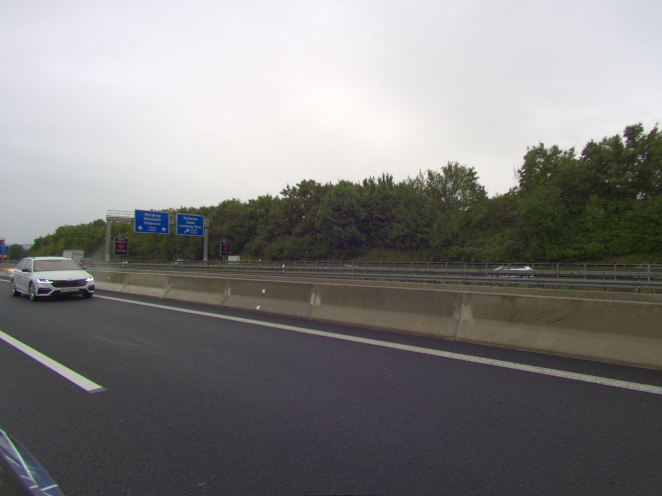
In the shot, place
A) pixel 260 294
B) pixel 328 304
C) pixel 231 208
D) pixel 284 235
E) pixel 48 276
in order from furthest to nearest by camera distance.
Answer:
pixel 231 208 → pixel 284 235 → pixel 48 276 → pixel 260 294 → pixel 328 304

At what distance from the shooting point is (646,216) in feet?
119

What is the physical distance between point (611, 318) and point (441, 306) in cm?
253

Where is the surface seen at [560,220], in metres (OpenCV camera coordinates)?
(22.29, -2.55, 39.33)

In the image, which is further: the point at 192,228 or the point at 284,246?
the point at 192,228

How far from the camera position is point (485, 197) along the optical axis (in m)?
53.2

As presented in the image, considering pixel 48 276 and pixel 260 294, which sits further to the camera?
pixel 48 276

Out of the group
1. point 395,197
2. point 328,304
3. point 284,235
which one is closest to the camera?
point 328,304

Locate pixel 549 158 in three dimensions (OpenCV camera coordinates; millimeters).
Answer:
(23716, -9446, 44034)

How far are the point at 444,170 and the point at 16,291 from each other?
46753mm

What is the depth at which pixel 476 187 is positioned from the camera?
173ft

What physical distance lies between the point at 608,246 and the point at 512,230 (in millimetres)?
9339

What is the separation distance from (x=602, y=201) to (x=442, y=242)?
1603cm

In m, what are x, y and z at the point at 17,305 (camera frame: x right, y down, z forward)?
(-10.18, 1.81, 13.75)

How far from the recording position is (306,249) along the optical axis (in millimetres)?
61697

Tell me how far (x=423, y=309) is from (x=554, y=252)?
37.0 m

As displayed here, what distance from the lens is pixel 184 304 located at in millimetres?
12810

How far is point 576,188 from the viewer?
145 feet

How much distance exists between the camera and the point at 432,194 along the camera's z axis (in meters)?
60.2

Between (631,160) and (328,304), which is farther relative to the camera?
(631,160)

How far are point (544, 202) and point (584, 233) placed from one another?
452 centimetres

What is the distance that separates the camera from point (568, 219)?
40.5m

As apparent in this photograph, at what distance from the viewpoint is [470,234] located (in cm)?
4701
